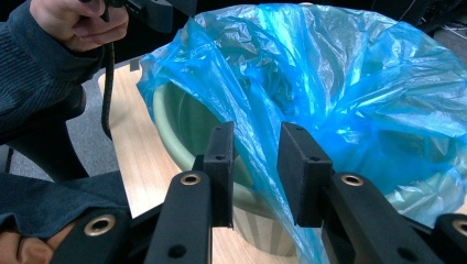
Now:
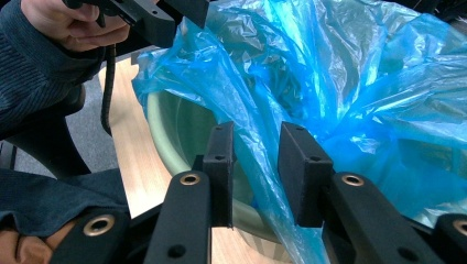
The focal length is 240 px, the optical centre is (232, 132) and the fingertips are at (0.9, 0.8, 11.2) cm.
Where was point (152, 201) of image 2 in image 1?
[152, 201]
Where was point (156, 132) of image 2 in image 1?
[163, 127]
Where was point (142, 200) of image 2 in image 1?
[142, 200]
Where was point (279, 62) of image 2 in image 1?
[271, 64]
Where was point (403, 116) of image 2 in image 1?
[382, 110]
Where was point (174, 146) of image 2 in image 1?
[178, 139]
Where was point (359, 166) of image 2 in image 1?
[344, 155]
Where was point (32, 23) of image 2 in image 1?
[40, 25]
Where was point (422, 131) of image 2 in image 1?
[397, 122]
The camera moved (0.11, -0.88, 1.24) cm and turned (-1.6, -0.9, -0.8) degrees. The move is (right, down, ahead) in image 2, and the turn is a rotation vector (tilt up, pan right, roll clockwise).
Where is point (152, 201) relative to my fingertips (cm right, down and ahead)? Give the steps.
In image 1: (152, 201)
Lens distortion: small
With the camera's turn undone = (152, 201) rotated by (1.6, 0.9, 0.8) degrees = (156, 192)
Shift in y = 192 - 201 = -9 px, too small to triangulate
Depth ≈ 32.7 cm
Right of the camera = (x - centre x) · depth / focal length = (152 - 232) · 32.7 / 240 = -10.9 cm
Down from the camera = (y - centre y) · depth / focal length = (201 - 132) · 32.7 / 240 = 9.4 cm
From the fingertips = (right, down, depth) - fingertips = (-10.9, 9.4, 32.7) - (0.9, 0.8, 11.2) = (-11.8, 8.6, 21.5) cm
Would the fingertips close on that exact spot? no
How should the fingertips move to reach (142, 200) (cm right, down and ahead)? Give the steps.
In image 1: (142, 200)
Lens distortion: small
With the camera's turn undone = (142, 200) rotated by (1.6, 0.9, 0.8) degrees = (146, 191)
Shift in y = 191 - 200 = -9 px, too small to triangulate
Depth ≈ 32.9 cm
Right of the camera = (x - centre x) · depth / focal length = (142 - 232) · 32.9 / 240 = -12.3 cm
Down from the camera = (y - centre y) · depth / focal length = (200 - 132) · 32.9 / 240 = 9.3 cm
From the fingertips = (right, down, depth) - fingertips = (-12.3, 9.3, 32.9) - (0.9, 0.8, 11.2) = (-13.2, 8.5, 21.7) cm
Would the fingertips close on that exact spot? no
